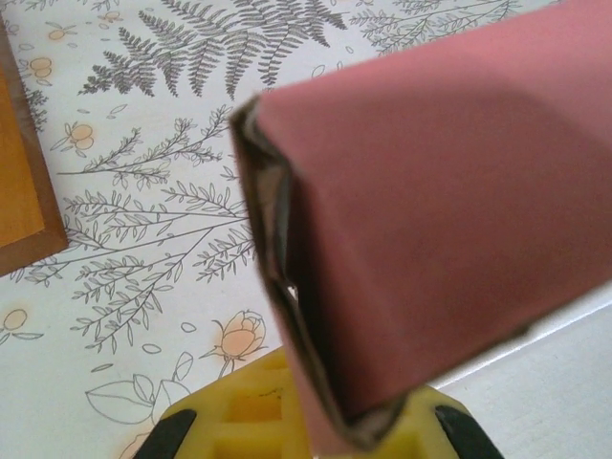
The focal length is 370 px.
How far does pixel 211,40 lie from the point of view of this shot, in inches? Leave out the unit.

8.7

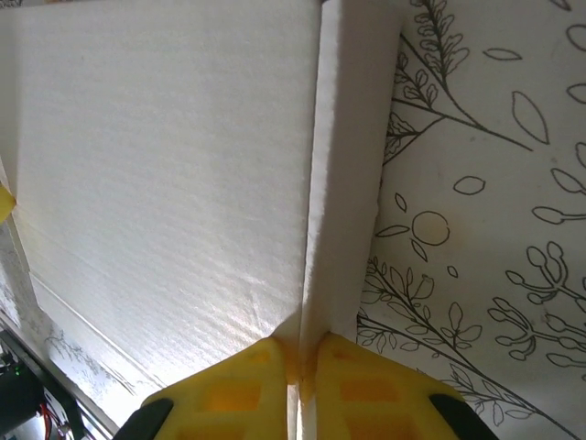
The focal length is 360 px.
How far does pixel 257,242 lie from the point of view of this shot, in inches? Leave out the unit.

3.2

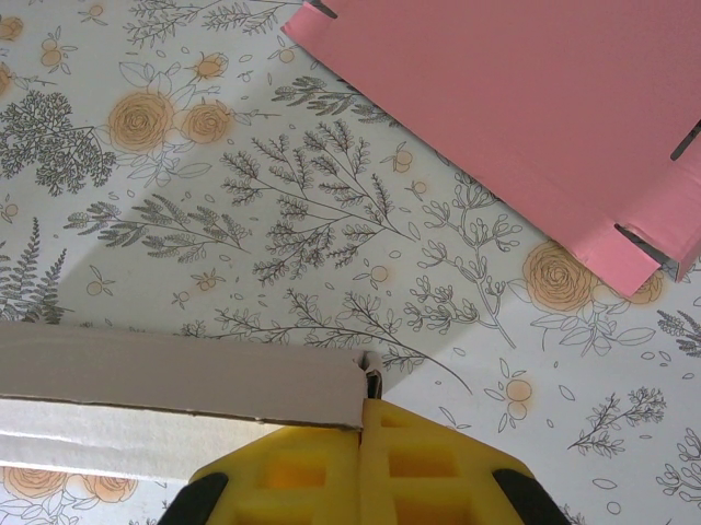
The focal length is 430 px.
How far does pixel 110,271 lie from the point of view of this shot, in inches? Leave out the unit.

9.5

